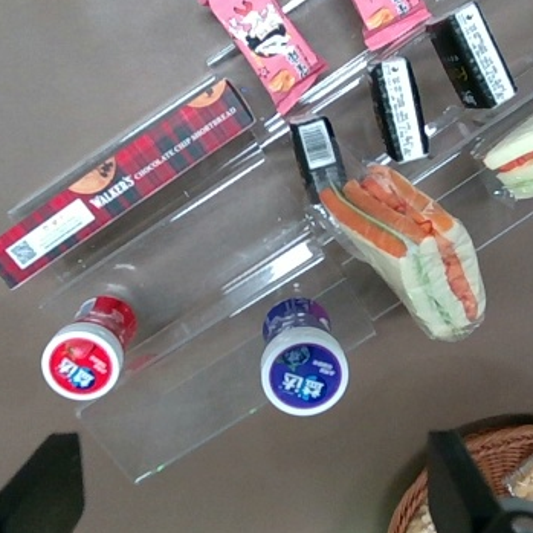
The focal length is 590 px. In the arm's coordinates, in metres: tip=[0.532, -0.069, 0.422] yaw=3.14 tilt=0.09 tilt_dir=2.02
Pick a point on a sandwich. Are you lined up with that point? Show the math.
Sandwich: pixel (420, 249)
Going straight down, the gripper lands at: (270, 199)
Gap right in the image ~ 0.085 m
Gap up in the image ~ 0.006 m, after correcting for the viewing angle (in raw pixels, the point is below the landing spot)
Image right, in the arm's axes = (cos(yaw), sin(yaw)) = (cos(3.14), sin(3.14)) = (-1.000, 0.002)
Image up, in the arm's axes = (-sin(yaw), cos(yaw)) = (-0.002, -1.000)
Move = gap right * image right + gap up * image up = 0.085 * (-1.000, 0.002) + 0.006 * (-0.002, -1.000) = (-0.085, -0.006) m
Target = tip + move = (0.532, -0.069) + (-0.085, -0.006) = (0.447, -0.075) m
Distance to move = sqrt((-0.085)**2 + (-0.006)**2) = 0.085 m
Lined up (within 0.02 m)? 0.085 >= 0.02, so no
